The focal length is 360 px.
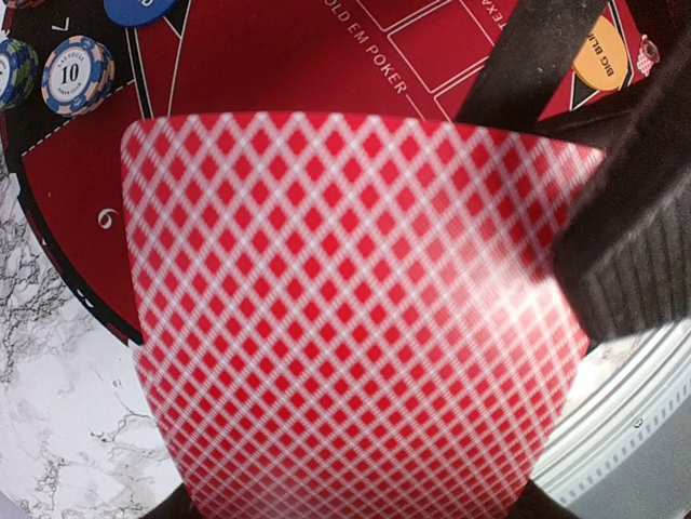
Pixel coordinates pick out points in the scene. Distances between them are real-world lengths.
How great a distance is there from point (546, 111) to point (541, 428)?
16.9 centimetres

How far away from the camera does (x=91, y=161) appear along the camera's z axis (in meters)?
0.152

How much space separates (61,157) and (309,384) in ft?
0.652

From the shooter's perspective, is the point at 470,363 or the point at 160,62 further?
the point at 160,62

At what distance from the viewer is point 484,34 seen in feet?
0.489

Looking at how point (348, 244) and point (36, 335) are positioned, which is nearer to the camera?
point (348, 244)

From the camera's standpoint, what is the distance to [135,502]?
0.223 m

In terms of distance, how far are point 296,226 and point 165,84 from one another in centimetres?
15.8

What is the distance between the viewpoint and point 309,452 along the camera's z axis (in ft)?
0.168

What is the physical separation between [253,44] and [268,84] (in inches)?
0.87

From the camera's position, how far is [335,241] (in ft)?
0.136

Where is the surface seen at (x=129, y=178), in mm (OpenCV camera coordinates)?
(-27, -11, 38)

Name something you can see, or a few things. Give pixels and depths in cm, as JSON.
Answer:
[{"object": "cards", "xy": [346, 324], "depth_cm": 4.4}]

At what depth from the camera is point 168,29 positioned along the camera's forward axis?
0.452 ft

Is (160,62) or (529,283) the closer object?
(529,283)

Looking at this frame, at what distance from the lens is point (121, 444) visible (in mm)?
204

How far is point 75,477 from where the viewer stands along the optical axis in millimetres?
214

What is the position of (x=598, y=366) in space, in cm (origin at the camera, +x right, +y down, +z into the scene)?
(17.4, 7.0, 21.1)
